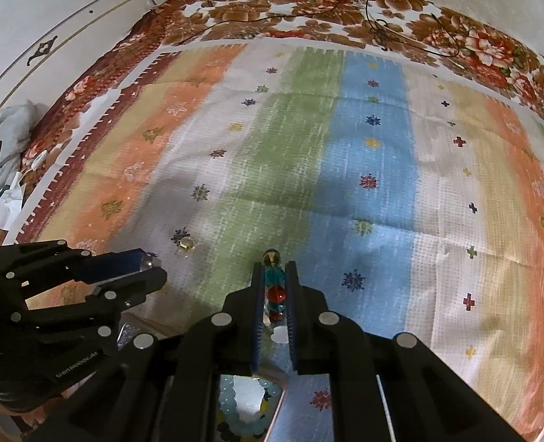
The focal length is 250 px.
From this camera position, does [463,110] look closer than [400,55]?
Yes

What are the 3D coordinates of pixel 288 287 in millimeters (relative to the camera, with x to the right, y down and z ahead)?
(7, 27, 101)

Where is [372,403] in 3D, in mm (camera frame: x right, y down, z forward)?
(24, 44, 45)

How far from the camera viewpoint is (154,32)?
617mm

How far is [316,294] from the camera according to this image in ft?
0.32

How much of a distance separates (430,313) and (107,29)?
48.72 inches

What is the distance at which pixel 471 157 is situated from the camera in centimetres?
27.4

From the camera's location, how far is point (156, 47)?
560mm

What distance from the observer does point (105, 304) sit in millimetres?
109

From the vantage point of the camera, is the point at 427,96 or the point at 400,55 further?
the point at 400,55

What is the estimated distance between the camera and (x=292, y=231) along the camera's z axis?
10.32 inches

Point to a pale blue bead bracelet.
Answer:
(231,404)

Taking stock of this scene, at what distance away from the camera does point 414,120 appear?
1.051 ft

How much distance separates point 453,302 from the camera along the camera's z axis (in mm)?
202

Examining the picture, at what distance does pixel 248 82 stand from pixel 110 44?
0.78 meters

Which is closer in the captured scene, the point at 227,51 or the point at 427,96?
the point at 427,96

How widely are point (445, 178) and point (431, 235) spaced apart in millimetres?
87

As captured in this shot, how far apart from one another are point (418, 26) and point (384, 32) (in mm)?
139
